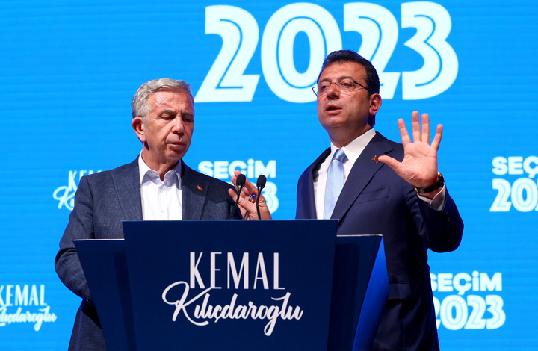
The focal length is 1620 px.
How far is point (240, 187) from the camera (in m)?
4.26
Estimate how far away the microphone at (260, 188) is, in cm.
422.5
